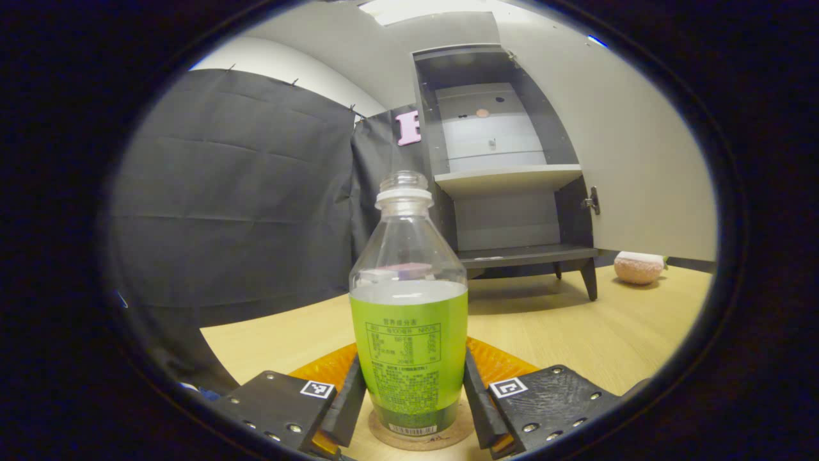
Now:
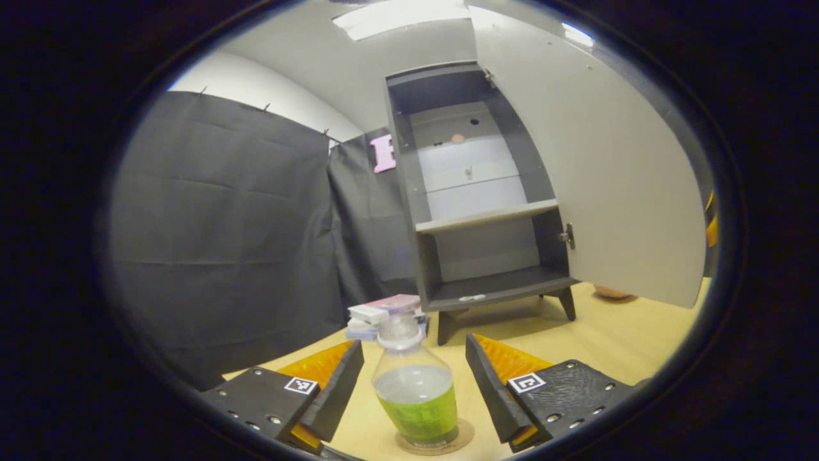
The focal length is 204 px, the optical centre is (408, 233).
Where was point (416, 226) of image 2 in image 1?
[435, 179]
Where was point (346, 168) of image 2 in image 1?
[370, 140]
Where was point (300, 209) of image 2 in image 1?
[320, 175]
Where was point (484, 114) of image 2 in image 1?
[509, 94]
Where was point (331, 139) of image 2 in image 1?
[357, 114]
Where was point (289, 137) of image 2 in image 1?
[315, 108]
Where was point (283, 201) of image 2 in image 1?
[304, 166]
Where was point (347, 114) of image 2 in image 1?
[373, 94]
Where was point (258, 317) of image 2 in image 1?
[263, 278]
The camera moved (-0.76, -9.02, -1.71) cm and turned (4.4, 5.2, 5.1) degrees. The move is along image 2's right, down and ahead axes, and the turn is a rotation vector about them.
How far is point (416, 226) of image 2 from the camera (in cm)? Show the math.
Same point in image 1: (435, 179)
Lens distortion: too large to triangulate
Depth ≈ 46.6 cm
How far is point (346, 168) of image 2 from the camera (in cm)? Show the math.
Same point in image 1: (370, 140)
Lens distortion: too large to triangulate
Depth ≈ 131.7 cm
